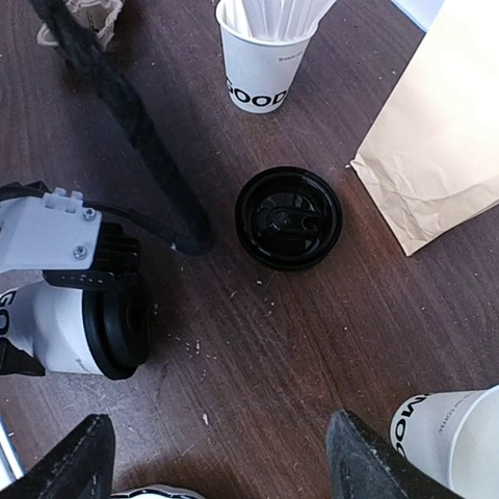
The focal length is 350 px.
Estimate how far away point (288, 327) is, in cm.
29.0
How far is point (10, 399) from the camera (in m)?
0.27
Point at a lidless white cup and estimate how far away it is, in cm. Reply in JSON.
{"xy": [470, 439], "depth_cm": 16.2}
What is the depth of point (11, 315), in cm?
22.6
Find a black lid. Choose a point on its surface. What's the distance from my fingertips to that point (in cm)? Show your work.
Where the fingertips would meet: at (220, 435), depth ≈ 9.2 cm
Black lid: at (287, 208), depth ≈ 30.2 cm
Ahead = object depth − fingertip depth = 30.2 − 9.2 = 21.0 cm
Right of the fingertips ≈ 6.1 cm
Down from the fingertips ≈ -8.8 cm
Straight-line distance = √(ahead² + right² + down²) = √(21.0² + 6.1² + (-8.8)²) = 23.6 cm
